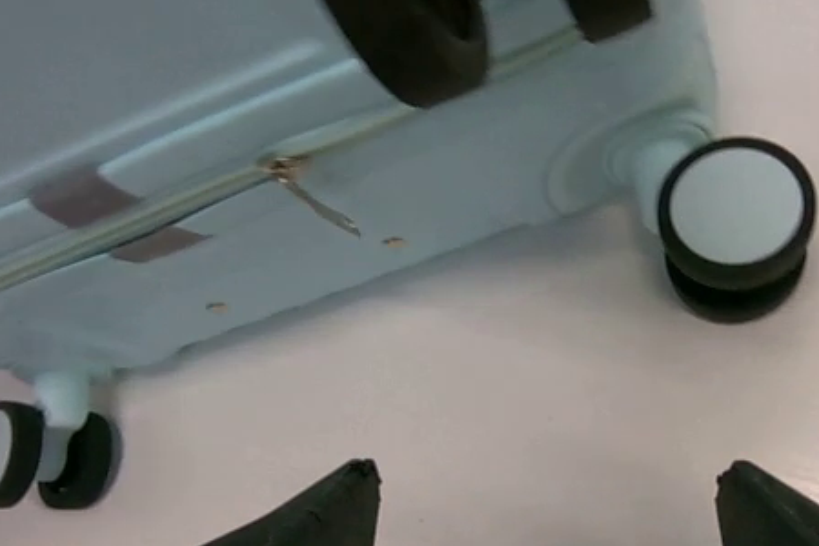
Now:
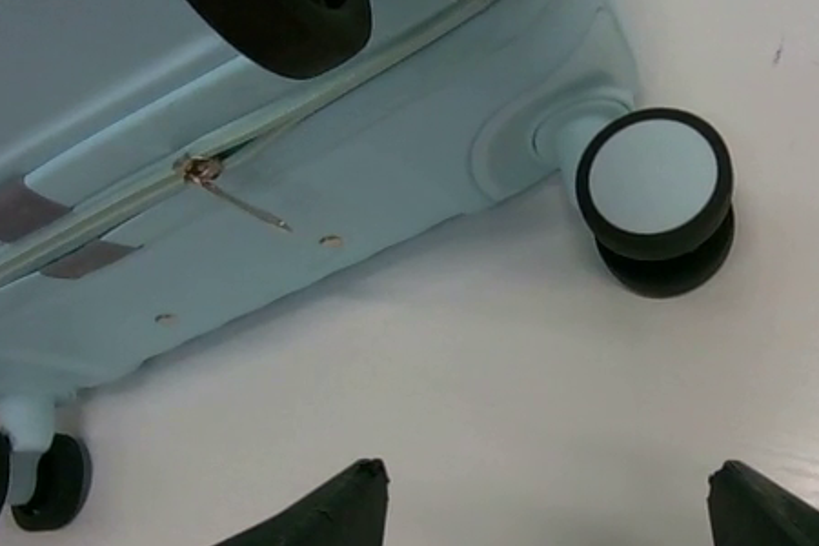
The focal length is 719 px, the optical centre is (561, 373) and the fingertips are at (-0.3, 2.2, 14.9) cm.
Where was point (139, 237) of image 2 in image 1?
[210, 226]
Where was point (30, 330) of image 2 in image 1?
[84, 309]
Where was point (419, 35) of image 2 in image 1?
[530, 54]
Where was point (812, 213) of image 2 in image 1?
out of view
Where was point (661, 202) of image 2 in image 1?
[743, 233]
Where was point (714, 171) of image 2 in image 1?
[799, 207]
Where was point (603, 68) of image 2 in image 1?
[689, 94]
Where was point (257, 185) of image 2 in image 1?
[333, 185]
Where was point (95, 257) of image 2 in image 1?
[166, 242]
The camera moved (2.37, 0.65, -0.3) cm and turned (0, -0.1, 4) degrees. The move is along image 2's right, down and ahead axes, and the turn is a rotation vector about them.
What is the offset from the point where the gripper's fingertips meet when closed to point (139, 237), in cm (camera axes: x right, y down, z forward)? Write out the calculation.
Same point in image 1: (210, 226)
Lens distortion: small
Corrected for the turn = (210, 226) rotated by (0, 0.1, -4) degrees = (202, 251)
Shift in x = 202 − 139 = 63 px
Pixels from centre = 202 − 561 = -359 px
Depth = (focal length × move right − pixels from centre × move ahead) ÷ shift = (719 × 2.37 − (-359) × (-0.3)) ÷ 63 = (1704.03 − 107.7) ÷ 63 = 1596.33 ÷ 63 = 25.3 cm
Right of the camera ≈ -15.1 cm
Down from the camera ≈ -4.8 cm
Offset = (right, down, depth) − fingertips = (-15.1, -4.8, 25.3) − (-0.3, 2.2, 14.9) = (-14.8, -7.0, 10.4) cm
Between the fingers? no
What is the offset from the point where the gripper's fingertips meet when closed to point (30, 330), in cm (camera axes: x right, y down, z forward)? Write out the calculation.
Same point in image 1: (84, 309)
Lens distortion: small
Corrected for the turn = (84, 309) rotated by (0, 0.1, -4) degrees = (83, 342)
Shift in x = 83 − 30 = 53 px
Pixels from centre = 83 − 561 = -478 px
Depth = (focal length × move right − pixels from centre × move ahead) ÷ shift = (719 × 2.37 − (-478) × (-0.3)) ÷ 53 = (1704.03 − 143.4) ÷ 53 = 1560.63 ÷ 53 = 29.4 cm
Right of the camera ≈ -22.1 cm
Down from the camera ≈ -1.8 cm
Offset = (right, down, depth) − fingertips = (-22.1, -1.8, 29.4) − (-0.3, 2.2, 14.9) = (-21.8, -4.0, 14.5) cm
Between the fingers? no
